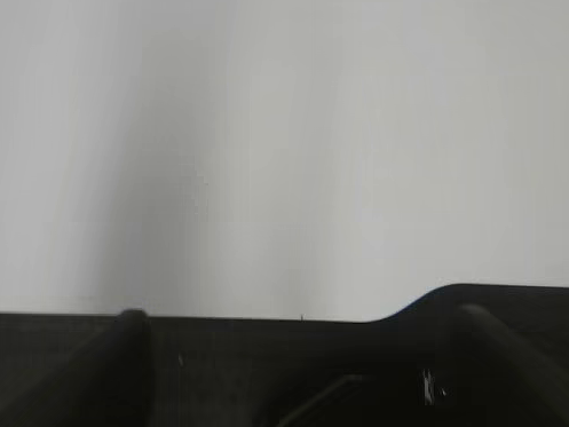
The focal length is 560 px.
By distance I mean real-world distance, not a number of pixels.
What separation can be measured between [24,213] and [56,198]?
2.2 centimetres

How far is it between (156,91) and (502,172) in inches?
9.30

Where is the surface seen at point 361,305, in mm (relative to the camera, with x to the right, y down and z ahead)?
(47, 56, 351)

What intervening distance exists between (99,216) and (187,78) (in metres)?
0.109

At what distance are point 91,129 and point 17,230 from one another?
0.079 meters

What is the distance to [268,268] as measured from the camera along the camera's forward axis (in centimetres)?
35.6

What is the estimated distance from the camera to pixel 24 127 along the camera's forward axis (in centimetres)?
37.4

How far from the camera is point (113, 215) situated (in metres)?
0.363

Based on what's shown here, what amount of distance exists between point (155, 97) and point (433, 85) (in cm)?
18.9

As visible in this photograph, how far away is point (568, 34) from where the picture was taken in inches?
15.28

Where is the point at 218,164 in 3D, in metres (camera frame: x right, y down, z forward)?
(-0.044, -0.032, 0.369)

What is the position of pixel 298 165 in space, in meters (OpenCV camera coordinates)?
(0.009, -0.032, 0.369)

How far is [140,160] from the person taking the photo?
1.212 feet

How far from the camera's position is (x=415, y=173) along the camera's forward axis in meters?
0.368

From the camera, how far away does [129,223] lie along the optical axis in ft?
1.187

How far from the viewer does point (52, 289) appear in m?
0.354

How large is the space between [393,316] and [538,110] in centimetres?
17.0

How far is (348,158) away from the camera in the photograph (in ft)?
1.214
